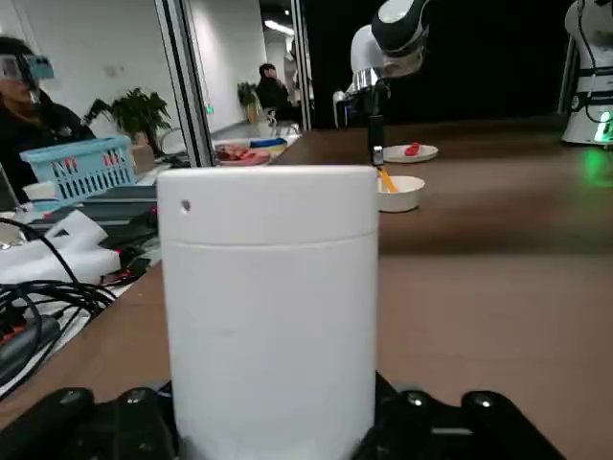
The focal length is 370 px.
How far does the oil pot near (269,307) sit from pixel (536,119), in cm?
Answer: The distance separating pixel (536,119) and the oil pot near (269,307) is roughly 180.4 centimeters.
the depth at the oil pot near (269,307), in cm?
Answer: The range from the camera to the oil pot near (269,307) is 8.3 centimeters.
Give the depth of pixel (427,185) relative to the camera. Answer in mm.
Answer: Pixel (427,185) sits 888 millimeters from the camera.
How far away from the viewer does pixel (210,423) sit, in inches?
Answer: Pixel (210,423) sits 3.7 inches from the camera.
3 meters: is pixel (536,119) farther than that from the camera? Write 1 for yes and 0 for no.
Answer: 0
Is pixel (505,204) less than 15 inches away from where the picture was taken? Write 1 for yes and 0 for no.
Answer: 0
